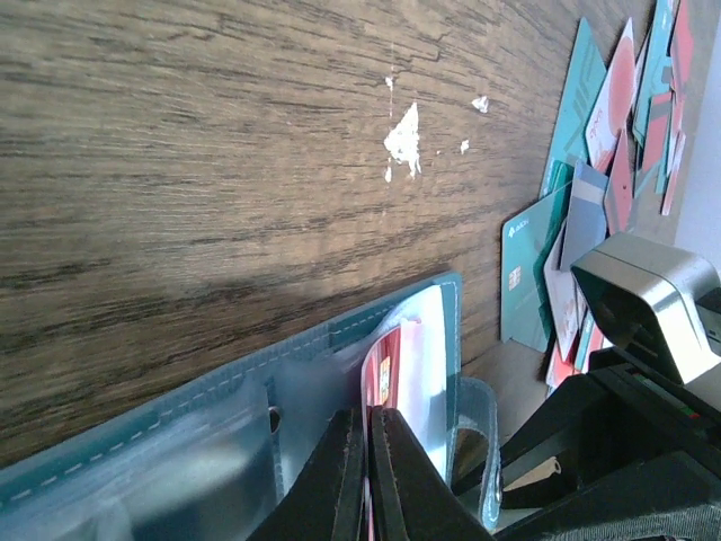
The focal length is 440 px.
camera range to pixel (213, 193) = 3.1in.
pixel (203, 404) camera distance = 3.1in.
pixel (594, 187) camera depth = 9.4in.
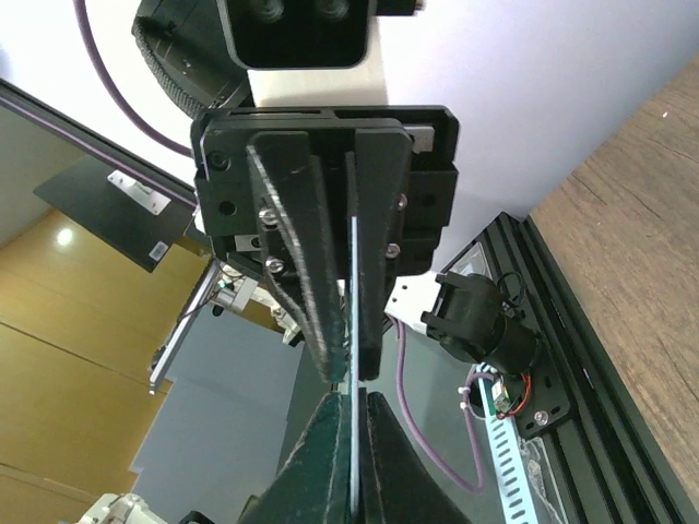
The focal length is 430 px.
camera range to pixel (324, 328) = 4.2in.
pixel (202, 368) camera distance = 139.1in.
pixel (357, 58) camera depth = 5.3in.
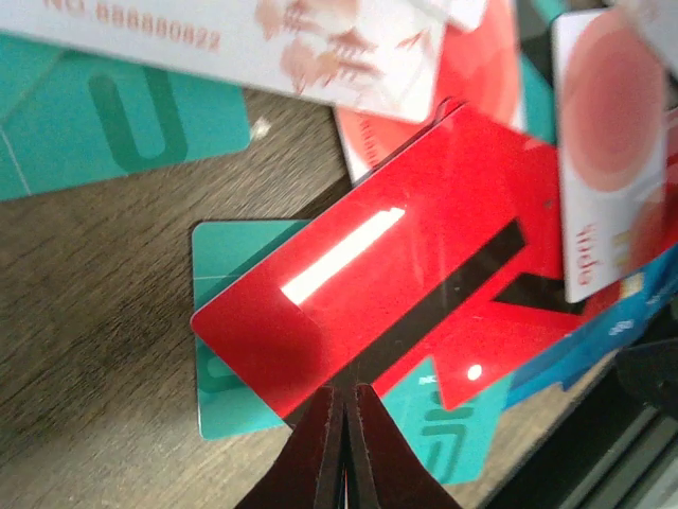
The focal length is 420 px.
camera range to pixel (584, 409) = 7.4in.
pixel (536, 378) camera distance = 5.9in.
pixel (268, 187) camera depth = 3.6in.
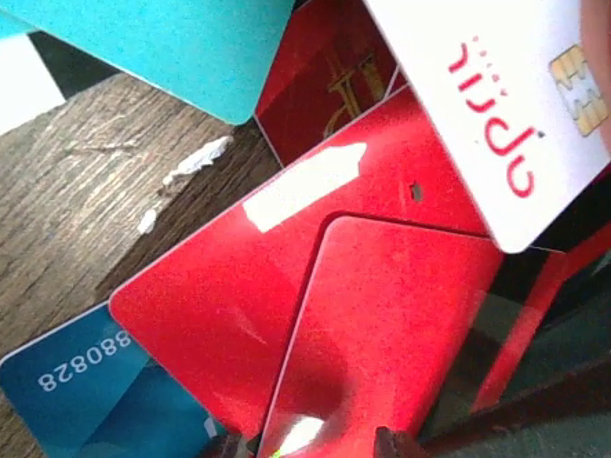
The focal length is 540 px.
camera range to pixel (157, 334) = 3.1in.
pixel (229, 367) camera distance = 3.3in.
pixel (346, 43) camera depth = 3.5in.
